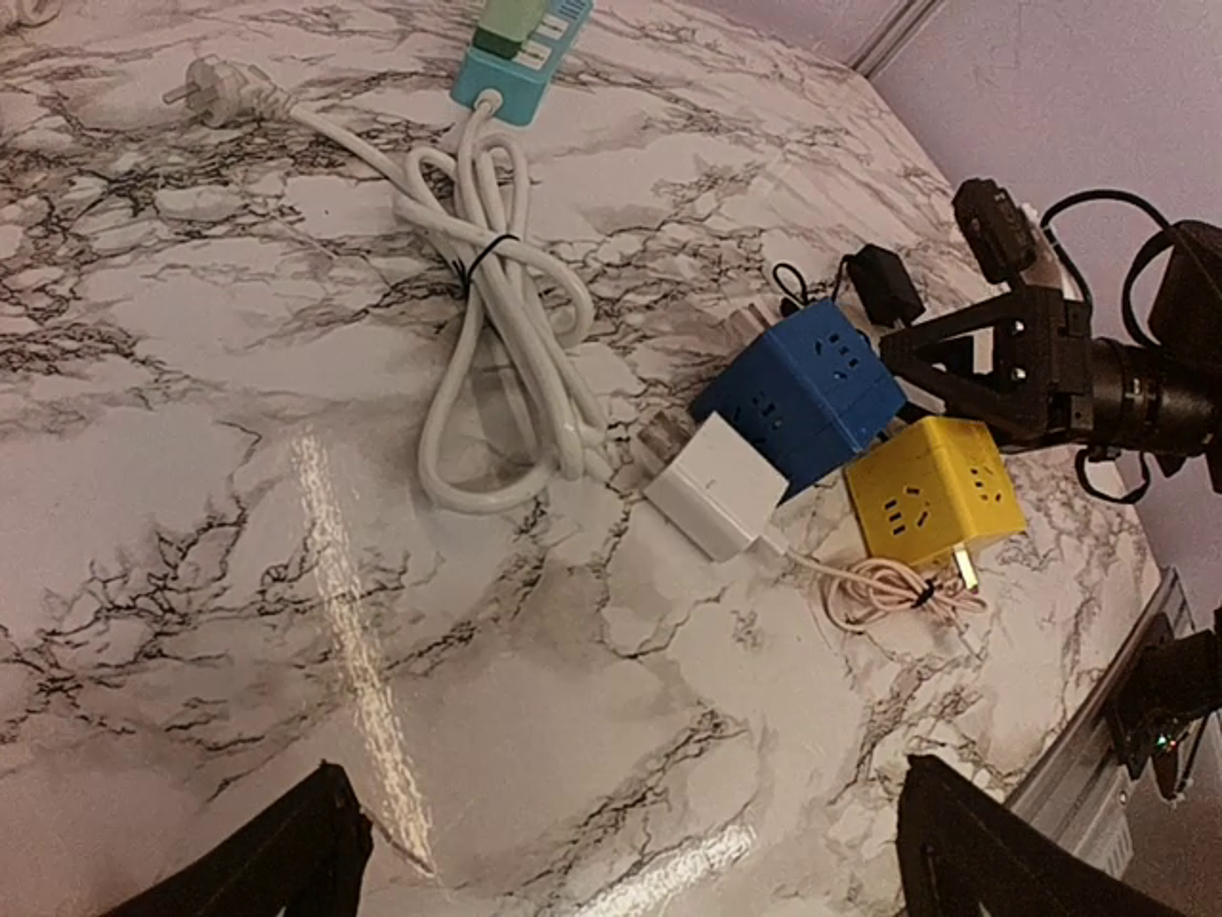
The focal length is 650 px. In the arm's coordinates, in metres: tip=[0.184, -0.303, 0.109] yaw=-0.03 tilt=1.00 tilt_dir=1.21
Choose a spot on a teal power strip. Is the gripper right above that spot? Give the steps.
Teal power strip: pixel (520, 77)
Where the gripper would land: (476, 794)
Gap right in the image ≈ -0.023 m, ignoring height (the point only appears right of the landing spot because of the viewpoint)
Gap up in the image ≈ 0.324 m
Image right, in the arm's axes = (cos(yaw), sin(yaw)) = (cos(-0.03), sin(-0.03)) = (1.000, -0.030)
Image up, in the arm's axes = (-sin(yaw), cos(yaw)) = (0.030, 1.000)
Move = gap right * image right + gap up * image up = -0.023 * (1.000, -0.030) + 0.324 * (0.030, 1.000) = (-0.013, 0.325) m
Goal = tip + move = (0.184, -0.303) + (-0.013, 0.325) = (0.171, 0.022) m
Distance to move = sqrt((-0.013)^2 + 0.325^2) = 0.325 m
Lined up (within 0.02 m)? 0.325 >= 0.02, so no
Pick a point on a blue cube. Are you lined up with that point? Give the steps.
Blue cube: pixel (808, 392)
Where the gripper would land: (476, 794)
Gap right in the image ≈ 0.100 m
Gap up in the image ≈ 0.139 m
Image right, in the arm's axes = (cos(yaw), sin(yaw)) = (cos(-0.03), sin(-0.03)) = (1.000, -0.030)
Image up, in the arm's axes = (-sin(yaw), cos(yaw)) = (0.030, 1.000)
Move = gap right * image right + gap up * image up = 0.100 * (1.000, -0.030) + 0.139 * (0.030, 1.000) = (0.104, 0.136) m
Goal = tip + move = (0.184, -0.303) + (0.104, 0.136) = (0.288, -0.167) m
Distance to move = sqrt(0.104^2 + 0.136^2) = 0.171 m
Lined up (within 0.02 m)? 0.171 >= 0.02, so no
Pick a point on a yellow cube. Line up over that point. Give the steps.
Yellow cube: pixel (930, 491)
Where the gripper would land: (476, 794)
Gap right in the image ≈ 0.177 m
Gap up in the image ≈ 0.117 m
Image right, in the arm's axes = (cos(yaw), sin(yaw)) = (cos(-0.03), sin(-0.03)) = (1.000, -0.030)
Image up, in the arm's axes = (-sin(yaw), cos(yaw)) = (0.030, 1.000)
Move = gap right * image right + gap up * image up = 0.177 * (1.000, -0.030) + 0.117 * (0.030, 1.000) = (0.181, 0.112) m
Goal = tip + move = (0.184, -0.303) + (0.181, 0.112) = (0.365, -0.191) m
Distance to move = sqrt(0.181^2 + 0.112^2) = 0.213 m
Already lined up (within 0.02 m)? 0.213 >= 0.02, so no
